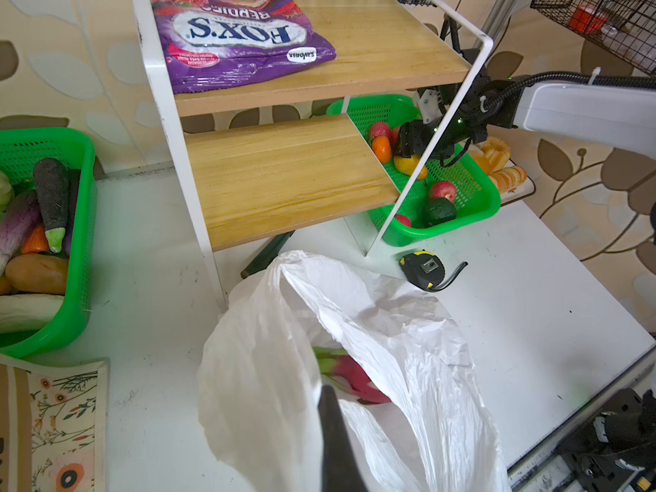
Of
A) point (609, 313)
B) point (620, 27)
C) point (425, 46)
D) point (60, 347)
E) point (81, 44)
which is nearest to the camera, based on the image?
point (425, 46)

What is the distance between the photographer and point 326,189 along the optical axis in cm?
40.0

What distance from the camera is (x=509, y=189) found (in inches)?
27.93

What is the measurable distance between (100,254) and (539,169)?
3.281 ft

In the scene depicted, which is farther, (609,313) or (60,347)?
(609,313)

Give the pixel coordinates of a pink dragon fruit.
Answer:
(354, 379)

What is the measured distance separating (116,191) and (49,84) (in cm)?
17.8

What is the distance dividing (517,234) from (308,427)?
2.409ft

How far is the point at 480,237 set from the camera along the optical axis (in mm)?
629

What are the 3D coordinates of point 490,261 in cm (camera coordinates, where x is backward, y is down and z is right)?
(-59.7, 3.1, 34.5)

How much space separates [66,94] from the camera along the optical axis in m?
0.44

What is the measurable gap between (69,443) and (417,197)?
695 mm

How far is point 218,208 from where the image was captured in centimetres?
35.1

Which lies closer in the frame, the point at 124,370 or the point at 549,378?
the point at 124,370

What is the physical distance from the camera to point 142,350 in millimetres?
396

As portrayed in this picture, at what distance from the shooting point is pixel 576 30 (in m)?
0.49

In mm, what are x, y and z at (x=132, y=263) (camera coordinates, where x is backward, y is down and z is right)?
(-460, 27, -338)

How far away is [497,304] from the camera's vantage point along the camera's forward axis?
54.5 cm
